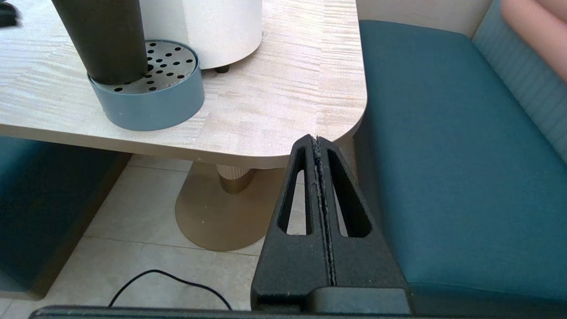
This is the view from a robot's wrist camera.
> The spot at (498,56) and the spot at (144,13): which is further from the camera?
spot at (498,56)
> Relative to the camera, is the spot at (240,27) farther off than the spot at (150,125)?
yes
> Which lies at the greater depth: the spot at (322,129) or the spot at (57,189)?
spot at (57,189)
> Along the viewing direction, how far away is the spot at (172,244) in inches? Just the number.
40.0
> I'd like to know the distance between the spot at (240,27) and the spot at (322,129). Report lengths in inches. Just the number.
7.1
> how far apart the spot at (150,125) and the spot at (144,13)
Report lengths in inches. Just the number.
5.7
